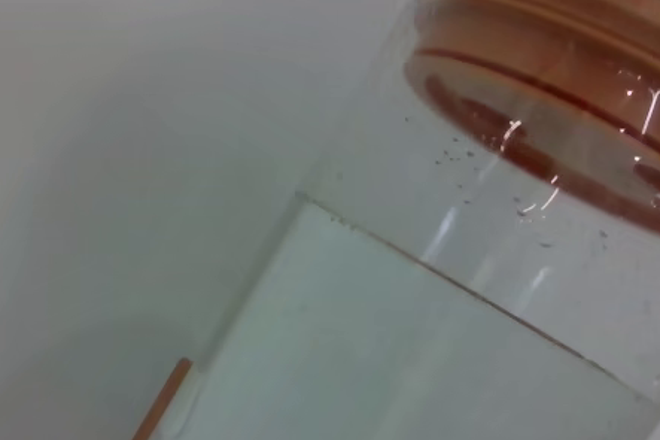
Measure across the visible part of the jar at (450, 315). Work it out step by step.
True span ≈ 13.5 cm
Endpoints: (286, 217), (649, 434)
Span in pixels = √((649 − 286)² + (434 − 217)²) = 423 px
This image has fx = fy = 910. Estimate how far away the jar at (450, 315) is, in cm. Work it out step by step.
Depth = focal length × true span ÷ span in pixels = 910 × 13.5 ÷ 423 = 29.0 cm
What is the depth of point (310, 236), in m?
0.29
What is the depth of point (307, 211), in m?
0.30
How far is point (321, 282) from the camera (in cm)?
28.7
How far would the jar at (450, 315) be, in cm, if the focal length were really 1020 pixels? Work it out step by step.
Depth = focal length × true span ÷ span in pixels = 1020 × 13.5 ÷ 423 = 32.6 cm
